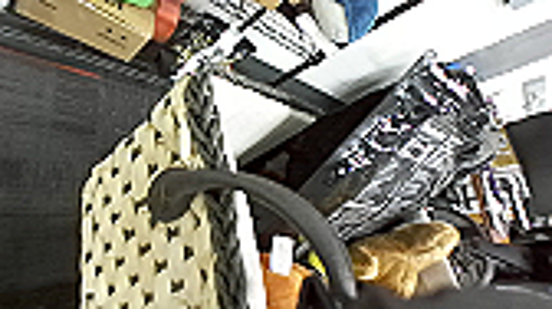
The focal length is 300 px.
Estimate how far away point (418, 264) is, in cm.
30.0
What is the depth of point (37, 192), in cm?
40.1
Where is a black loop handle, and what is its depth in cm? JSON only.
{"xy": [287, 205], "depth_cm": 9.8}
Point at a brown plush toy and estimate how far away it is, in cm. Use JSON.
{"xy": [392, 254], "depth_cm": 30.9}
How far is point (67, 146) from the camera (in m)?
0.443
